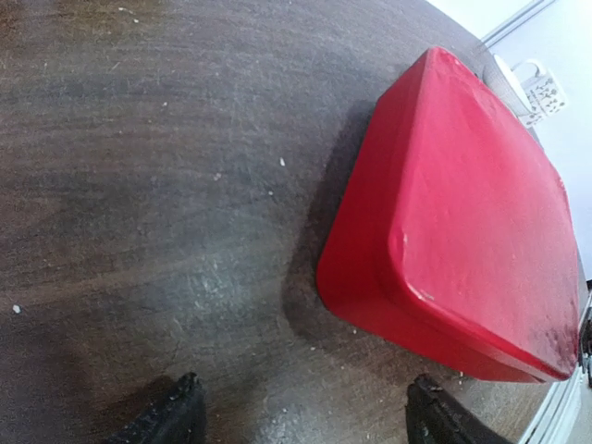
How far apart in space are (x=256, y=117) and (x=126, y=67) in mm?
82

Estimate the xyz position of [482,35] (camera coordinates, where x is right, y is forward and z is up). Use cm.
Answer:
(51.0, 67.1, 56.1)

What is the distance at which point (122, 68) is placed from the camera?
0.442ft

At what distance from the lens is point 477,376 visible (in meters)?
0.18

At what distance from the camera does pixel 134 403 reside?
0.318 ft

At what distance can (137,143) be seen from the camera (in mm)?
129

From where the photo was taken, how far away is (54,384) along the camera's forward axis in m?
0.08

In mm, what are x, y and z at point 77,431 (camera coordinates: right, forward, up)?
(-87, 81, -77)

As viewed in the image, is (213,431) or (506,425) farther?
(506,425)

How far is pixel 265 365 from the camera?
13.0 cm

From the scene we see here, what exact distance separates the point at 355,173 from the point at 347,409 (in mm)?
128

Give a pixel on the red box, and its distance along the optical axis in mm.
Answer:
(462, 213), 128 mm

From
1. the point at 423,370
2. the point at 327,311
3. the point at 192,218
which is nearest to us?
the point at 192,218

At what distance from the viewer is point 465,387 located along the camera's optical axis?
0.632 feet

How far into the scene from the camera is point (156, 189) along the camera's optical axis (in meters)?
0.13

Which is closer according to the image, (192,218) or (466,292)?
(466,292)

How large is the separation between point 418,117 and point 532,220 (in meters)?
0.11

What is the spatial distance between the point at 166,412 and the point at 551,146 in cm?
87.6
